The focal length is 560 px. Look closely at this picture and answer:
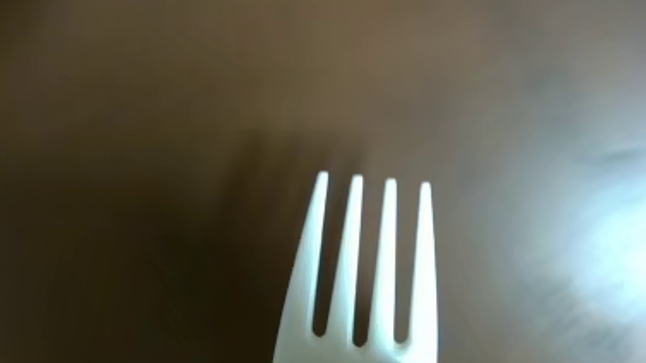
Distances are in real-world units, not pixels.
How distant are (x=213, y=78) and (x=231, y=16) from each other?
0.036 ft

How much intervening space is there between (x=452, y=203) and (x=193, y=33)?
0.055 m

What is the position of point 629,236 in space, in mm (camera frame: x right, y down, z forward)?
(58, 10, 102)

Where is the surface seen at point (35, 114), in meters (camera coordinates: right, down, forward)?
(-0.052, -0.012, 0.104)

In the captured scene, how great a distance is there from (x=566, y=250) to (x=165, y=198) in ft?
0.248

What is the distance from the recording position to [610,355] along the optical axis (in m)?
0.106

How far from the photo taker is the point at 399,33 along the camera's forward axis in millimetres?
98

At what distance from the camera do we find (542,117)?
99 mm

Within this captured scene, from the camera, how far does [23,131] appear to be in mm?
104

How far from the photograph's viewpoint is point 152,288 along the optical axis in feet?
0.356

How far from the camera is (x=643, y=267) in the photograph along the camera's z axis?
0.336 feet

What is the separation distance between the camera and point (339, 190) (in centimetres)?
10.3

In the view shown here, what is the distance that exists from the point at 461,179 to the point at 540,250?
2.0 cm

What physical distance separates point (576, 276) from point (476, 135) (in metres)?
0.033

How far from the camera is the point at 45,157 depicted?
105mm

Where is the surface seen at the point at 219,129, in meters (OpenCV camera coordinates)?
(-0.019, -0.009, 0.102)

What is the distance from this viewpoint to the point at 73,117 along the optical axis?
10.3 centimetres

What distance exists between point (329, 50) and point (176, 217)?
4.2 cm
